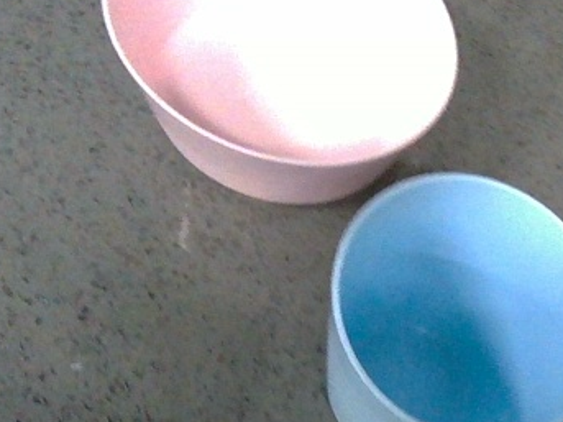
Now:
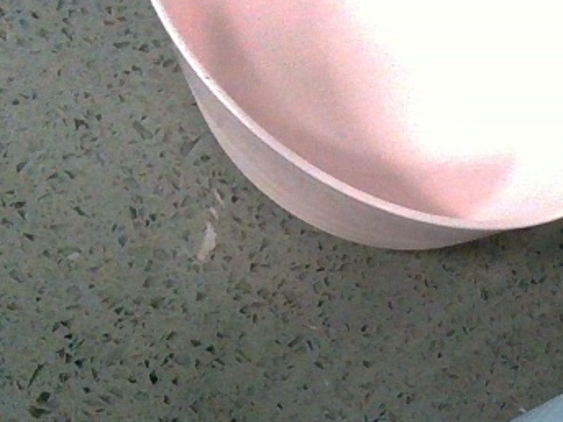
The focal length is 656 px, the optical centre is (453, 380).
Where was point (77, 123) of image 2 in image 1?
[91, 150]
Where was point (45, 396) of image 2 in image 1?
[88, 307]
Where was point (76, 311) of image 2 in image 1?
[101, 258]
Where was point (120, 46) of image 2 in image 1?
[113, 102]
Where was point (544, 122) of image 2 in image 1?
[392, 112]
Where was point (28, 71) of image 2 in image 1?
[59, 124]
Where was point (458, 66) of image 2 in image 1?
[335, 86]
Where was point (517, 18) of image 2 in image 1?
[368, 49]
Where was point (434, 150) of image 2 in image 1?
[323, 141]
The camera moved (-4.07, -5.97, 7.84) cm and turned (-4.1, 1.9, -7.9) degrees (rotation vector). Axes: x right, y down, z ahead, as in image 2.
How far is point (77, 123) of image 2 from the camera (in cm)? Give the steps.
In image 1: (91, 150)
Lens distortion: small
Without the rotation = (91, 150) rotated by (4.1, -1.9, 7.9) degrees = (91, 39)
Shift in y = 39 − 123 = -84 px
Pixels from centre = 39 − 380 = -341 px
Depth = (focal length × move down − pixels from centre × move ahead) ÷ shift = (656 × (-5.97) − (-341) × 7.84) ÷ (-84) = (-3916.32 − (-2673.44)) ÷ (-84) = -1242.88 ÷ (-84) = 14.8 cm
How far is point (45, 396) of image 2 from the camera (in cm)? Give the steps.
In image 1: (88, 307)
Lens distortion: small
Without the rotation = (88, 307) rotated by (4.1, -1.9, 7.9) degrees = (71, 204)
Shift in y = 204 − 396 = -192 px
Pixels from centre = 204 − 380 = -176 px
Depth = (focal length × move down − pixels from centre × move ahead) ÷ shift = (656 × (-5.97) − (-176) × 7.84) ÷ (-192) = (-3916.32 − (-1379.84)) ÷ (-192) = -2536.48 ÷ (-192) = 13.2 cm
